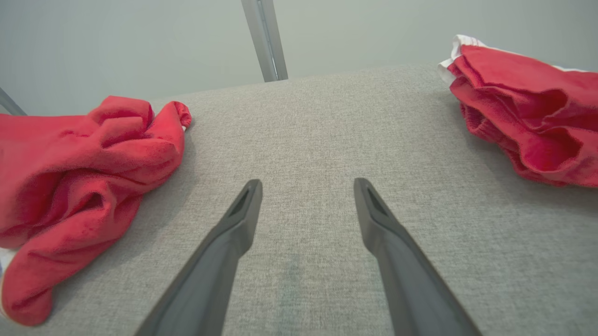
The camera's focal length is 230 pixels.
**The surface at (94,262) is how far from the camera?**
6.4in.

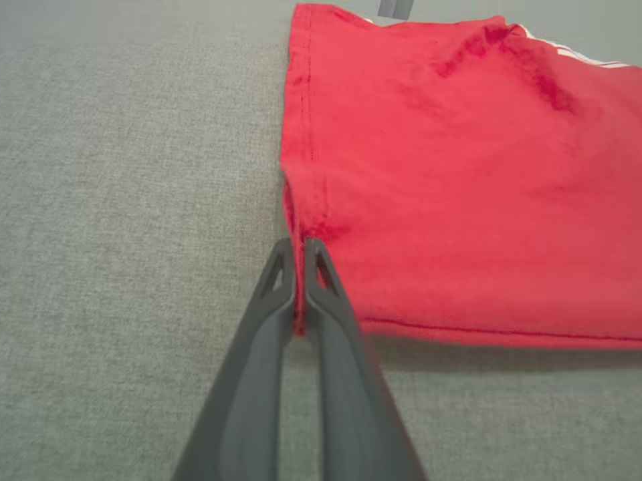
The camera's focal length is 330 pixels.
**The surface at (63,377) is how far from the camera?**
4.0in.

